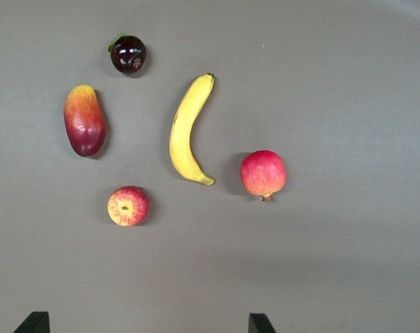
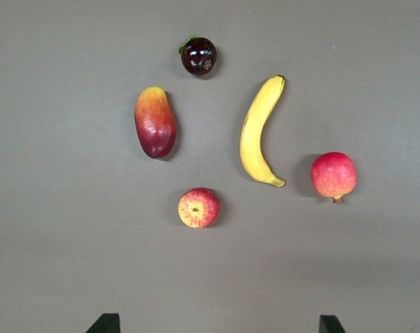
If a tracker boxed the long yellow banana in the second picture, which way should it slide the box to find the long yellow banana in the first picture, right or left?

left

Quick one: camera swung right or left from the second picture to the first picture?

right

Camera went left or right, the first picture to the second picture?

left

